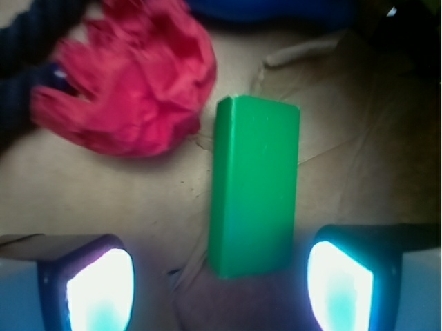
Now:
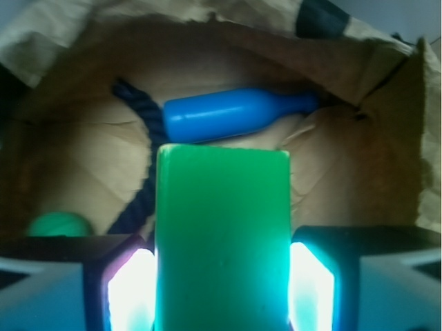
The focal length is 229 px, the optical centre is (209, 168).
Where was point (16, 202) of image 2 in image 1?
out of view
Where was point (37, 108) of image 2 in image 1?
out of view
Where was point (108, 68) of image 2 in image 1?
out of view
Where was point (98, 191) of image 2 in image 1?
out of view
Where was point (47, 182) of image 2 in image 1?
out of view
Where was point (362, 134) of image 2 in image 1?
[408, 112]
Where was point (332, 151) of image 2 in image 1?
[345, 124]
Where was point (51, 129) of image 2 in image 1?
out of view
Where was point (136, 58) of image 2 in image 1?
out of view
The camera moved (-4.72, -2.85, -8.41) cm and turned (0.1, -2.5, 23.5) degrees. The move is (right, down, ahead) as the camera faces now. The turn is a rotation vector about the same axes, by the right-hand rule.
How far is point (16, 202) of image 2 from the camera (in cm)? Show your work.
Same point in image 1: out of view, so can't triangulate
Depth by eye ~ 16.3 cm
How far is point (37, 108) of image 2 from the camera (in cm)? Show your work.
Same point in image 1: out of view, so can't triangulate
Depth by eye ~ 15.4 cm
